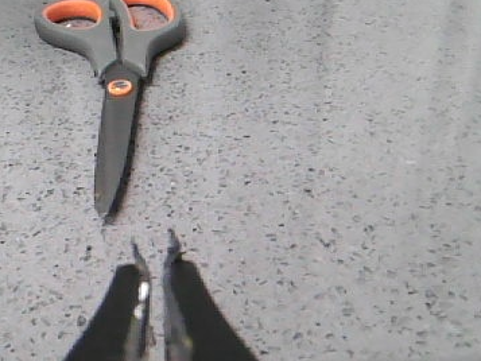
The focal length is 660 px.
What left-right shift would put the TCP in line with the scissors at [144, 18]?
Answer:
Left by 0.2 centimetres
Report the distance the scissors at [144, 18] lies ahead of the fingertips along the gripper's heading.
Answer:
Approx. 27.2 centimetres
